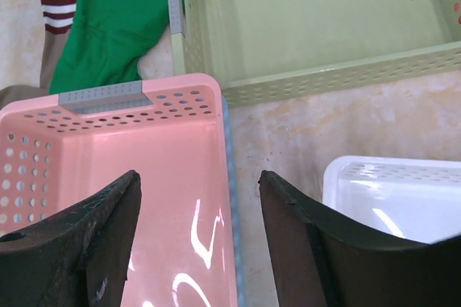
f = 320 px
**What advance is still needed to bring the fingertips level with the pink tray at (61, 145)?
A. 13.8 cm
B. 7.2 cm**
A

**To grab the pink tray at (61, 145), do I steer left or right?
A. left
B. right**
A

